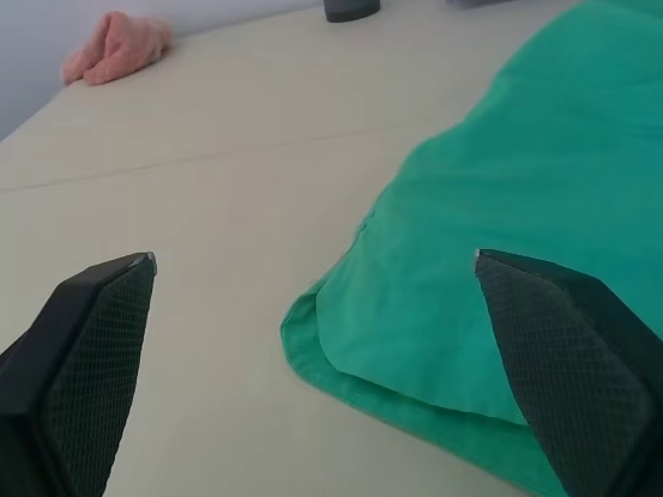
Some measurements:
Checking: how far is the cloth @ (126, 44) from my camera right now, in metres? I'd say 0.553m.
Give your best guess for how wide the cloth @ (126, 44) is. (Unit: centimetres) Probably around 7.3cm.
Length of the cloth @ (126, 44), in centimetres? Maybe 15.3cm.
